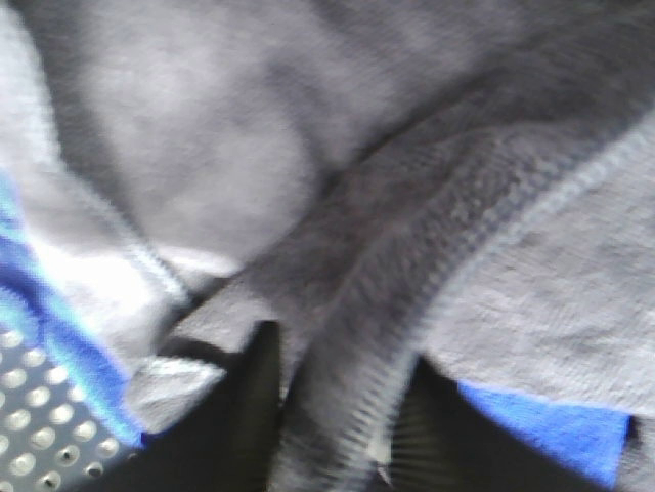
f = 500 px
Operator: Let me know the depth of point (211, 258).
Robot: I'd say 5.8 in.
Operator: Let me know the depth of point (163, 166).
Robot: I'd say 4.9 in.
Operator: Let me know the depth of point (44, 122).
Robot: I'd say 3.7 in.
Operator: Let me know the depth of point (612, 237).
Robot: I'd say 4.5 in.
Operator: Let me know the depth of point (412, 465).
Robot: I'd say 3.2 in.
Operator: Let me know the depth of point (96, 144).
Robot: I'd say 4.6 in.
